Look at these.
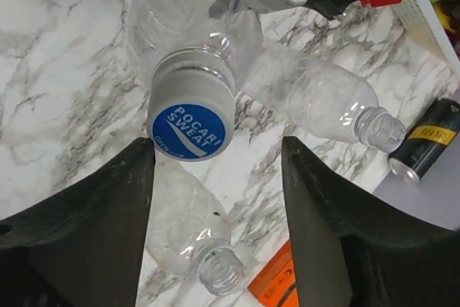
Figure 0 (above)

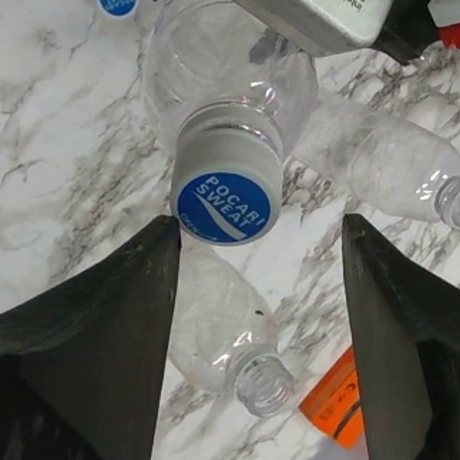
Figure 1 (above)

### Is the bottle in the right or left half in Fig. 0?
right

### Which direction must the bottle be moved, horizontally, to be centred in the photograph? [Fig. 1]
left

